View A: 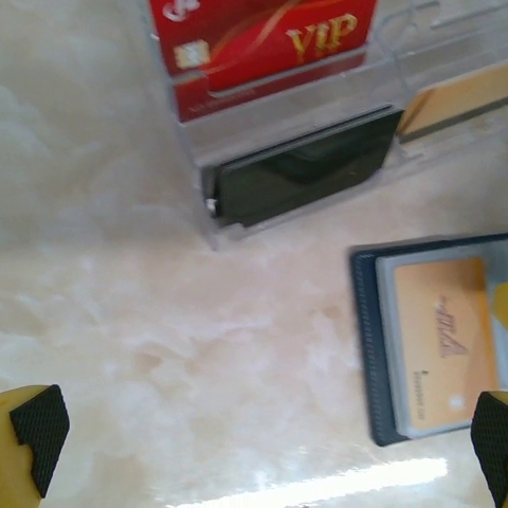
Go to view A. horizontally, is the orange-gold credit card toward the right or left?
Right.
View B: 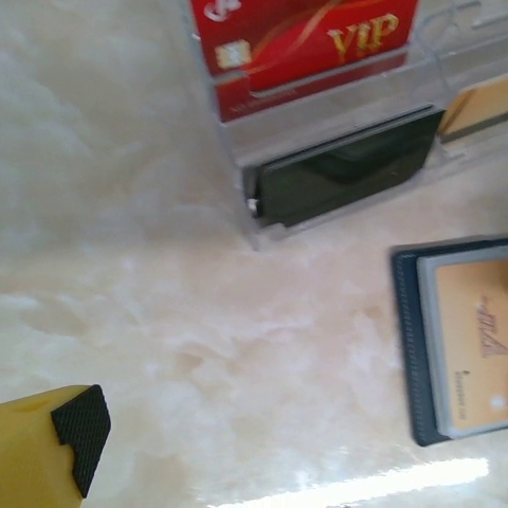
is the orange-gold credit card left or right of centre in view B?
Right.
